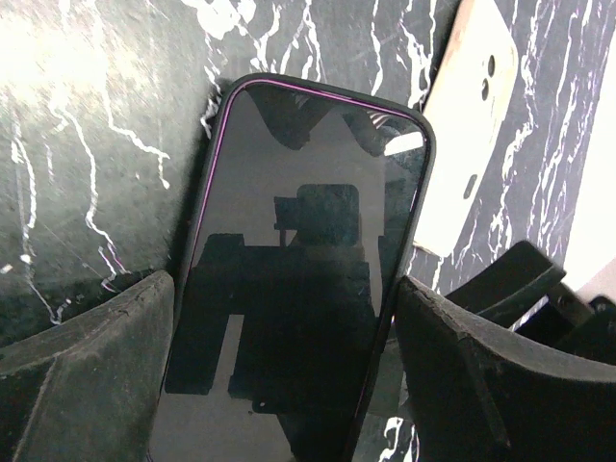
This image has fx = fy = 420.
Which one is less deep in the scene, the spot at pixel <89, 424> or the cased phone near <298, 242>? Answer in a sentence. In this photo, of the spot at pixel <89, 424> and the cased phone near <298, 242>, the one closer to the camera is the spot at pixel <89, 424>.
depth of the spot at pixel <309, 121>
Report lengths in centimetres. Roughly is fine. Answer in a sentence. The range from the camera to the spot at pixel <309, 121> is 14 cm.
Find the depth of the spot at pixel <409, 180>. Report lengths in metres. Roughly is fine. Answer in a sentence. The estimated depth of the spot at pixel <409, 180> from the camera is 0.14 m.
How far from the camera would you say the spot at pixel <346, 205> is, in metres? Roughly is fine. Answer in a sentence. The distance between the lens and the spot at pixel <346, 205> is 0.14 m.
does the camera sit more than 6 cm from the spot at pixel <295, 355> Yes.
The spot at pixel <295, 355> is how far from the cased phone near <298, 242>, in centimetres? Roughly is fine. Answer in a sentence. The vector from the cased phone near <298, 242> to the spot at pixel <295, 355> has a length of 4 cm.
